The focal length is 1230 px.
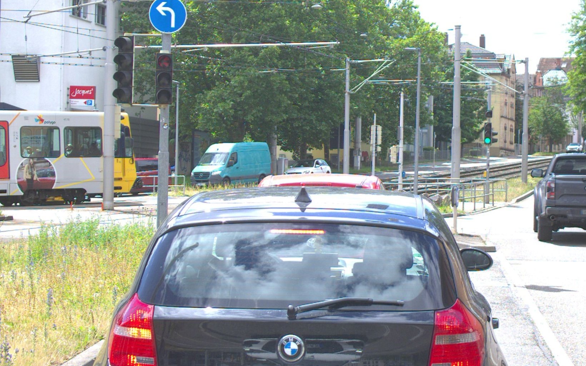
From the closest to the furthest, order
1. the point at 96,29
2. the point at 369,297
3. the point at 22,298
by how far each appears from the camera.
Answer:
the point at 369,297
the point at 22,298
the point at 96,29

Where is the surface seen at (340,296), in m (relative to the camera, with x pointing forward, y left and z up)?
(4.94, -0.19, -0.46)

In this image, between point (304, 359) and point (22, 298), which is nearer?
point (304, 359)

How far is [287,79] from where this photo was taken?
231 ft

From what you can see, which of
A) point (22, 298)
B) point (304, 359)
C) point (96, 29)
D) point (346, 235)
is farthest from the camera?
point (96, 29)

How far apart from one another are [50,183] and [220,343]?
134ft

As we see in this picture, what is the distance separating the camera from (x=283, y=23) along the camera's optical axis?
7198 centimetres

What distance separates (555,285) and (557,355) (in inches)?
243

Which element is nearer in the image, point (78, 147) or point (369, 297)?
point (369, 297)

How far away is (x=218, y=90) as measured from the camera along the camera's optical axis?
73.7 m

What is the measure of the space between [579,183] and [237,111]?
156 ft

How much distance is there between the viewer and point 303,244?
15.2ft

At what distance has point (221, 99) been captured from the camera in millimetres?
72300

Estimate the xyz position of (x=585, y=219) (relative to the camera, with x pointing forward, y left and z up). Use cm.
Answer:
(2370, -566, -70)

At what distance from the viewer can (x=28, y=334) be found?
9.80 m

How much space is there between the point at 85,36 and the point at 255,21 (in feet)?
33.4

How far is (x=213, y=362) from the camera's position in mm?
4414

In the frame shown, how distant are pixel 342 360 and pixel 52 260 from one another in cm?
1089

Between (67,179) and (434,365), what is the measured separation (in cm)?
4122

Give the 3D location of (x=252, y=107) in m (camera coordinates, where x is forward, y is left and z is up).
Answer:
(74.32, 2.48, 4.54)

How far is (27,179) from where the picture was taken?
43.8 meters

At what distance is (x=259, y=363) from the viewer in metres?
4.39

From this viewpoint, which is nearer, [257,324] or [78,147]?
[257,324]
